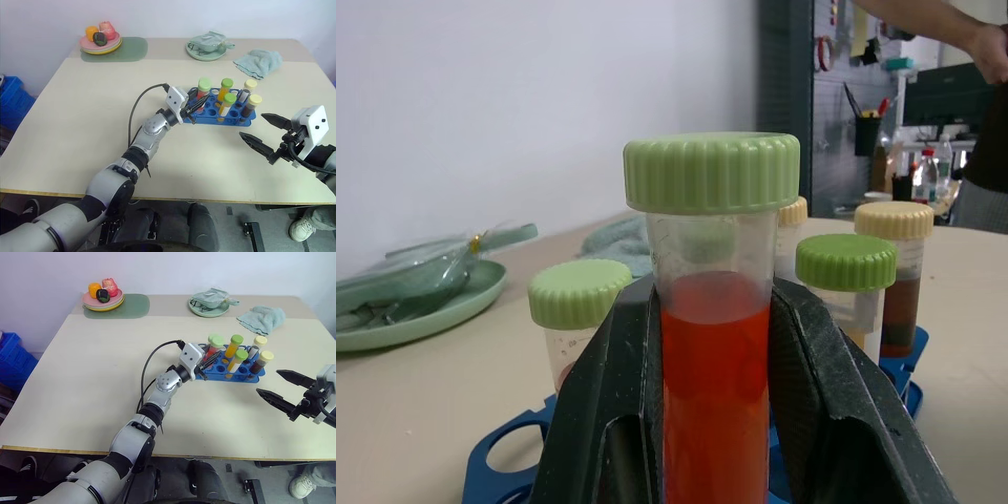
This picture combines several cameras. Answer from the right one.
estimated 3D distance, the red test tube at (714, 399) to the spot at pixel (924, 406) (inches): 8.3
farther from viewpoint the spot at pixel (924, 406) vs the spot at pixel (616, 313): spot at pixel (924, 406)
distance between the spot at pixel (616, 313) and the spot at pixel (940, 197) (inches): 55.2
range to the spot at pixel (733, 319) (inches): 3.1
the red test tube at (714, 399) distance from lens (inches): 3.3
